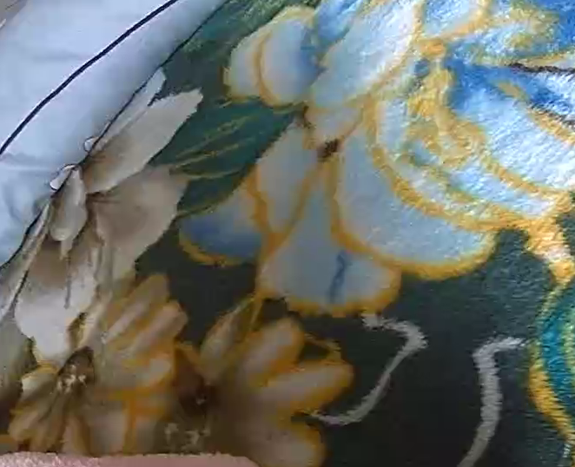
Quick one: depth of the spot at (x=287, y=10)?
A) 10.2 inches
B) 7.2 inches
A
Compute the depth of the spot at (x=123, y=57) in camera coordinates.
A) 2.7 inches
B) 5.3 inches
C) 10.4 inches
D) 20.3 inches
C
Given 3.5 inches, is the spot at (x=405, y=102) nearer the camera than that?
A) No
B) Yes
A
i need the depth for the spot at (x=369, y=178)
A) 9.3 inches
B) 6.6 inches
B
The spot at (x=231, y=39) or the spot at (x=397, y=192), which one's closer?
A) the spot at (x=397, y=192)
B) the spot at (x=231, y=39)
A
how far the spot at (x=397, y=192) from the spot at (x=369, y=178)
0.5 inches
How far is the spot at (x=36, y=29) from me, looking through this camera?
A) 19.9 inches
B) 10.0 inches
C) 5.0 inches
B
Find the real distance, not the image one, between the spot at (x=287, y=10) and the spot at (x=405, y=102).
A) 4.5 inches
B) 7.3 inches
A
